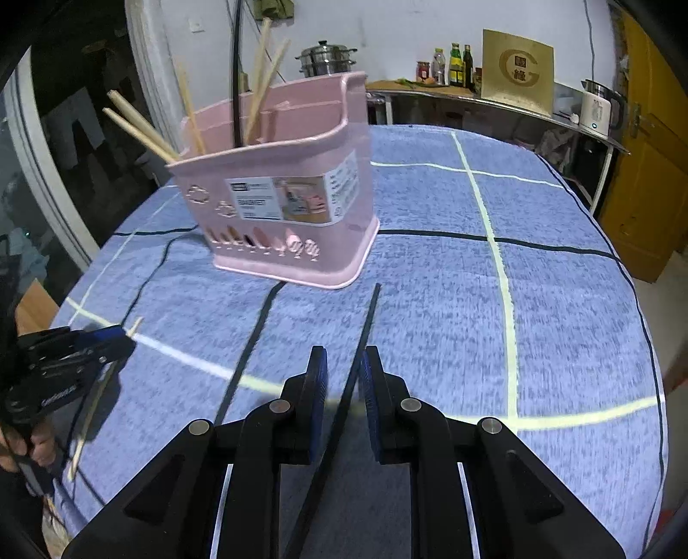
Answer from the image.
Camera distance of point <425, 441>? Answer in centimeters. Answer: About 6.1 centimeters.
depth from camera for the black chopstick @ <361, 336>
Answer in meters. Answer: The black chopstick @ <361, 336> sits about 0.163 meters away.
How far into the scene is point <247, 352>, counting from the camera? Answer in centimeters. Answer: It's 16.7 centimeters away.
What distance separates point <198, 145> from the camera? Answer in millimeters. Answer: About 180 millimeters.
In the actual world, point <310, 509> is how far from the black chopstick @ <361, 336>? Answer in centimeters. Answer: I'd say 10.9 centimeters.
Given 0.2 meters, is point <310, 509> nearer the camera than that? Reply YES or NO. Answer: YES
